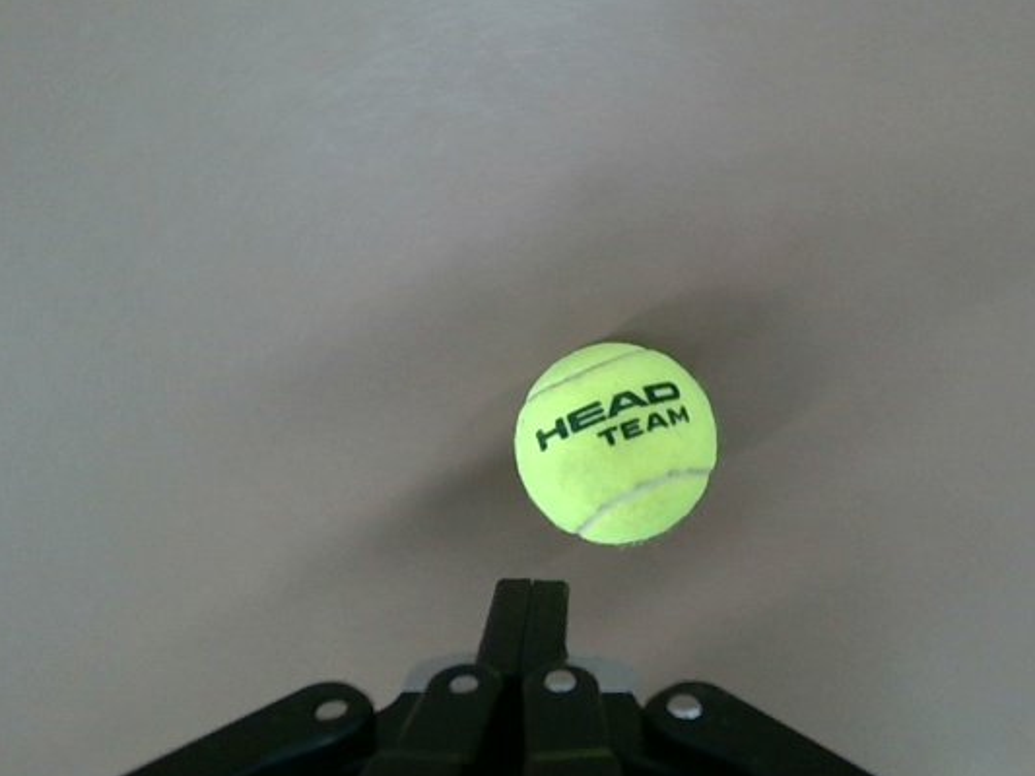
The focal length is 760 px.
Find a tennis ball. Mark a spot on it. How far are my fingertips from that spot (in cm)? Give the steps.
Where the fingertips would meet: pixel (529, 622), depth ≈ 16.4 cm
Tennis ball: pixel (616, 431), depth ≈ 22.3 cm
Forward = object depth − fingertip depth = 22.3 − 16.4 = 5.9 cm
Right of the fingertips ≈ 2.2 cm
Down from the fingertips ≈ -3.5 cm
Total distance = √(forward² + right² + down²) = √(5.9² + 2.2² + (-3.5)²) = 7.2 cm
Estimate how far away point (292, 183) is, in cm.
25.1
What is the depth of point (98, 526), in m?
0.273
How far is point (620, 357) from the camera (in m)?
0.237
